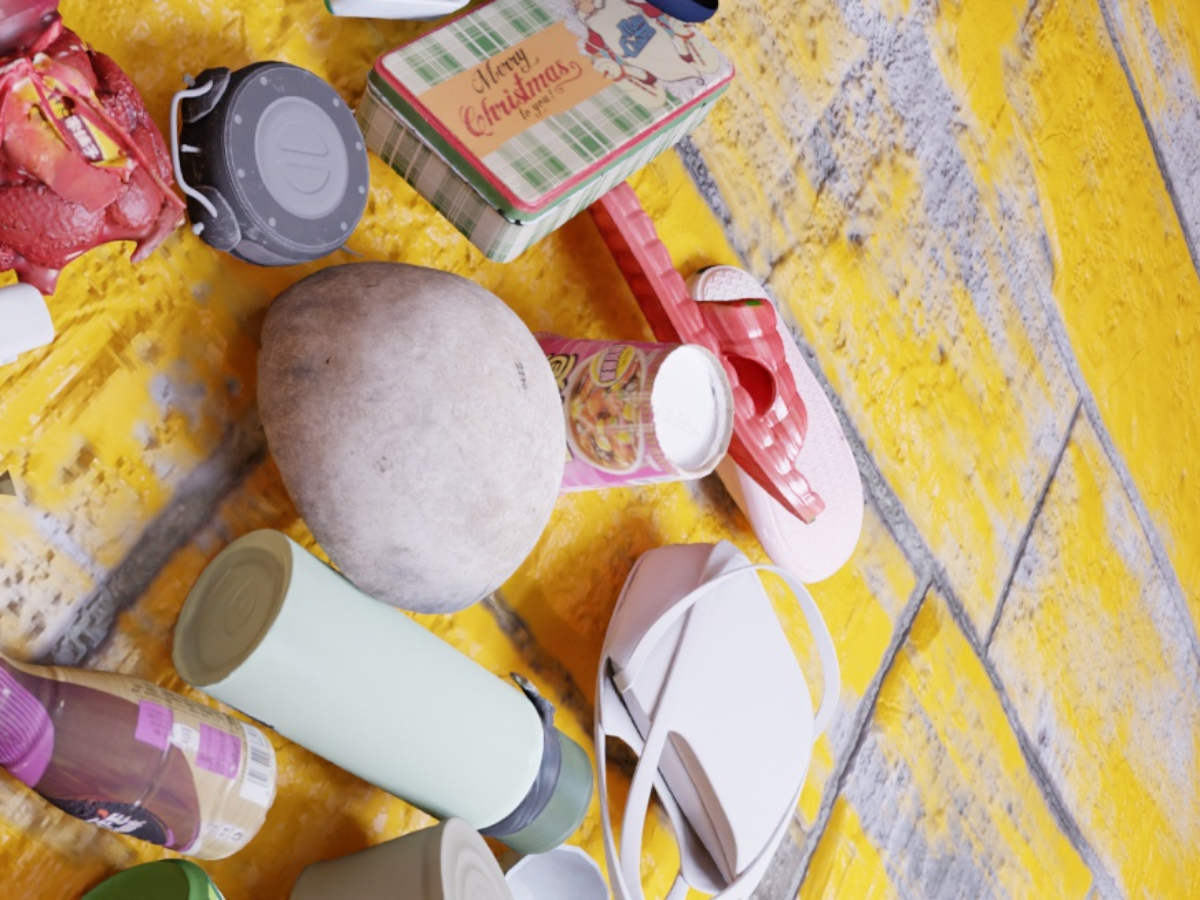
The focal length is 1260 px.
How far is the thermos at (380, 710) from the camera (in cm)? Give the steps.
Edges: (194, 585), (589, 805)
Real size across the line of sight: about 21.7 cm
Size in pixels = sqrt((589 - 194)^2 + (805 - 585)^2) = 452 px
Distance from the camera = focal length * real size / size in pixels = 1260 * 21.7 / 452 = 60.5 cm
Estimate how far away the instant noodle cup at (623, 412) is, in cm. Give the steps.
Edges: (563, 412), (732, 412)
Real size across the line of sight: about 9.2 cm
Size in pixels = 732 - 563 = 169 px
Distance from the camera = focal length * real size / size in pixels = 1260 * 9.2 / 169 = 68.6 cm
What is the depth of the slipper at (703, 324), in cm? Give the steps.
Edges: (619, 183), (822, 514)
Real size across the line of sight: about 22.4 cm
Size in pixels = sqrt((822 - 619)^2 + (514 - 183)^2) = 388 px
Distance from the camera = focal length * real size / size in pixels = 1260 * 22.4 / 388 = 72.7 cm
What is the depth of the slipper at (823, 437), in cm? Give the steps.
Edges: (693, 275), (840, 570)
Real size across the line of sight: about 21.5 cm
Size in pixels = sqrt((840 - 693)^2 + (570 - 275)^2) = 330 px
Distance from the camera = focal length * real size / size in pixels = 1260 * 21.5 / 330 = 82.1 cm
